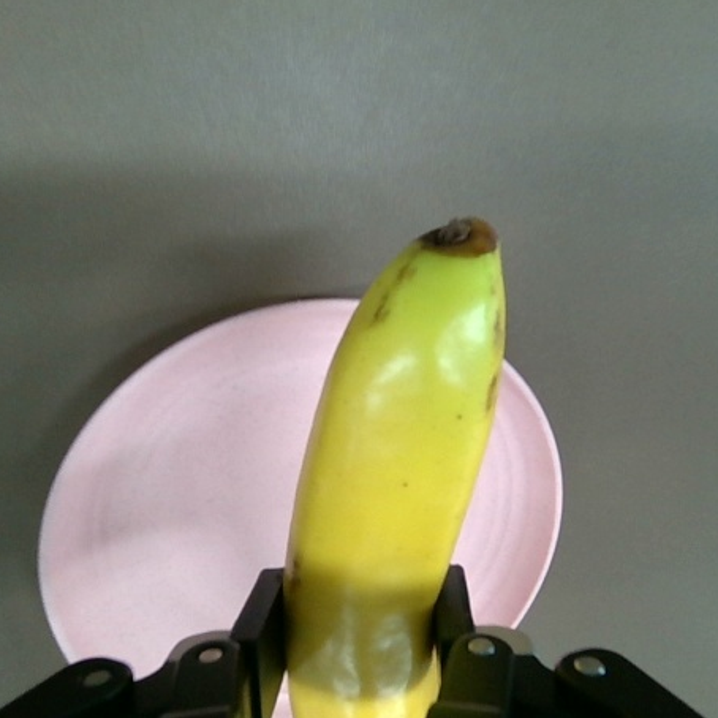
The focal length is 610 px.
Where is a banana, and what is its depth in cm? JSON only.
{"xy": [402, 424], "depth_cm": 11.7}
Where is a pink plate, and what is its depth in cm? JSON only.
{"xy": [170, 495], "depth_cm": 22.2}
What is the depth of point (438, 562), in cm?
13.2
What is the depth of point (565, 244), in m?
0.244
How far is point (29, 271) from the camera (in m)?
0.194
